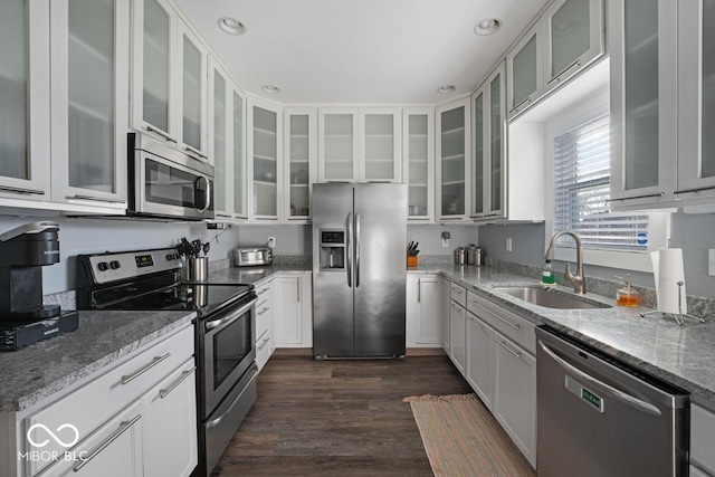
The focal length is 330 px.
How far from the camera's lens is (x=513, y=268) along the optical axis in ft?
9.72

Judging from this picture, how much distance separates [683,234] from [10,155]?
260 centimetres

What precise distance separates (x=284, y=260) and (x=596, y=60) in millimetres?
3215

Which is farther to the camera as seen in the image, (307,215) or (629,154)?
(307,215)

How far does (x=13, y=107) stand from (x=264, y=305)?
6.89 ft

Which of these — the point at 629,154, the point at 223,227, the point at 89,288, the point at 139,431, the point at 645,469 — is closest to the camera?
the point at 645,469

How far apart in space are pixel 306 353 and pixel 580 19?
129 inches

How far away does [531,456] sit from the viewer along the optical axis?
160 cm

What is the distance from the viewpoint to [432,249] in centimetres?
386

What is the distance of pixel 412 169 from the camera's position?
3.52m

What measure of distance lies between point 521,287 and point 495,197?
2.58 feet

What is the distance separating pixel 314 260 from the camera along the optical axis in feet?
10.4

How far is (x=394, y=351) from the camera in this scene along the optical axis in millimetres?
3221

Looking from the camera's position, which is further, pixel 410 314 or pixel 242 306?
pixel 410 314

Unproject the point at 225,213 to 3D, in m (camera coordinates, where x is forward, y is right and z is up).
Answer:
(2.70, -1.09, 0.20)

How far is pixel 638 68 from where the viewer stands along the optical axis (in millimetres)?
1305

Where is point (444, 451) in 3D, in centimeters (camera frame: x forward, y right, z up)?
(190, 50, -124)

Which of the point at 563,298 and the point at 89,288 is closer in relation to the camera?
the point at 89,288

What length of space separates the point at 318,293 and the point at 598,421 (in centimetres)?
240

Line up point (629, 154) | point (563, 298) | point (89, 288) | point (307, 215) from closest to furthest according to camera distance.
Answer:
point (629, 154) < point (89, 288) < point (563, 298) < point (307, 215)

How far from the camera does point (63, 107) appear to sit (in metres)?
1.18

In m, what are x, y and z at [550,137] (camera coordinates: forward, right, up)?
(2.47, 1.46, 0.76)

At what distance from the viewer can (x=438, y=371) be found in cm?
299
